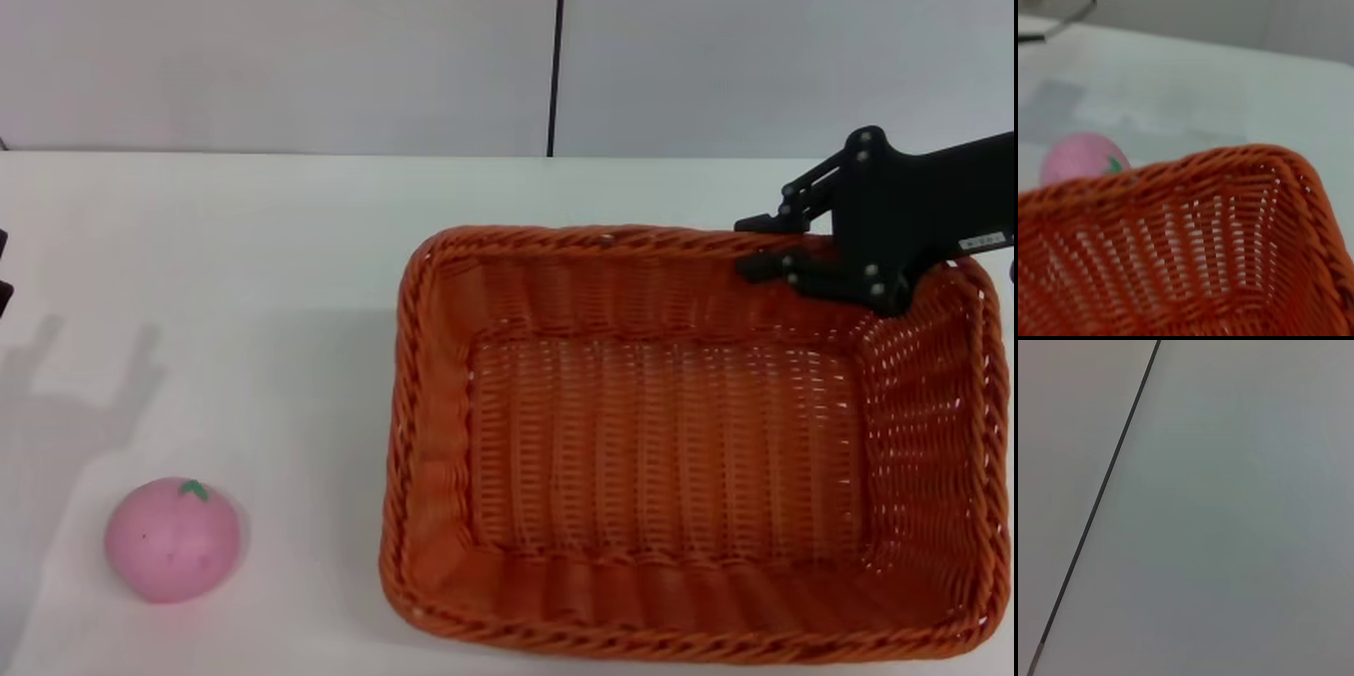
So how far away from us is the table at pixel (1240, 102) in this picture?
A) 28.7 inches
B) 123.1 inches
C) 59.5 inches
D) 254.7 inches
A)
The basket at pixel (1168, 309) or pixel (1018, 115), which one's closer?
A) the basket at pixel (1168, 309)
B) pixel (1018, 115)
A)
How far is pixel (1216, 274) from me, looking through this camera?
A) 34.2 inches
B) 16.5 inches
B)
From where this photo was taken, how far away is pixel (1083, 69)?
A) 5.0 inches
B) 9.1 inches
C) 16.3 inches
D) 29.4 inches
D)
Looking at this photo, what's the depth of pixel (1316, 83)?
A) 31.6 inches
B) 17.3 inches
A)
